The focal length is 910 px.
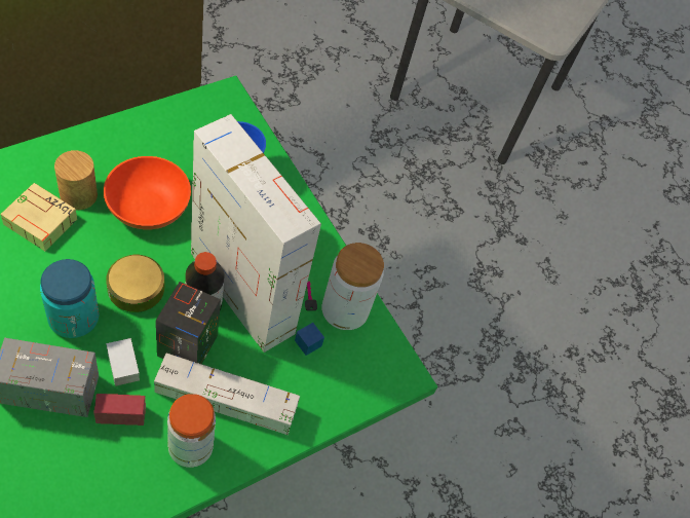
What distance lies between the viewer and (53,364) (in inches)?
47.49

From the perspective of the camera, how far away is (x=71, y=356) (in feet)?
3.991

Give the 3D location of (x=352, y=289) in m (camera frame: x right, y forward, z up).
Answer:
(0.011, 1.284, -0.043)

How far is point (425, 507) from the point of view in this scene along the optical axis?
2108 millimetres

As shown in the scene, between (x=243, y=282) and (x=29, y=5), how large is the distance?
61.2 centimetres

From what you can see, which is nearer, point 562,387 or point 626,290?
point 562,387

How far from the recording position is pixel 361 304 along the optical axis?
1321 millimetres

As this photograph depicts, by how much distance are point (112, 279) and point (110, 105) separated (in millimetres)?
554

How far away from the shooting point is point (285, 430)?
4.177ft

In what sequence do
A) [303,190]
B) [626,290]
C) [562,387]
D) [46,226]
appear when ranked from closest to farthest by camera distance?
[46,226]
[303,190]
[562,387]
[626,290]

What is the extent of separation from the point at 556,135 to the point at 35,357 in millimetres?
1973

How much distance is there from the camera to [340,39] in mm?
2866

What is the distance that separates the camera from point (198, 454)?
47.24 inches

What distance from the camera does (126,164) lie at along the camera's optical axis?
4.730 ft

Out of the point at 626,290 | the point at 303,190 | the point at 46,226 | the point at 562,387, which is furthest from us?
the point at 626,290

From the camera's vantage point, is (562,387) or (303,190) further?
(562,387)

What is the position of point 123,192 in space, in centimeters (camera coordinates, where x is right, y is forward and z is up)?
(-35.5, 144.8, 10.6)

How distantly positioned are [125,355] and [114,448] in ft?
0.432

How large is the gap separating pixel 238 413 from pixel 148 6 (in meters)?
0.773

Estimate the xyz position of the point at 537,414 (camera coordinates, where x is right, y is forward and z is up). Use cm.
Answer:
(48.1, 227.9, -38.9)

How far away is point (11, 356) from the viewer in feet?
3.947

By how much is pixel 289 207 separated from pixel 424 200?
1.486 m
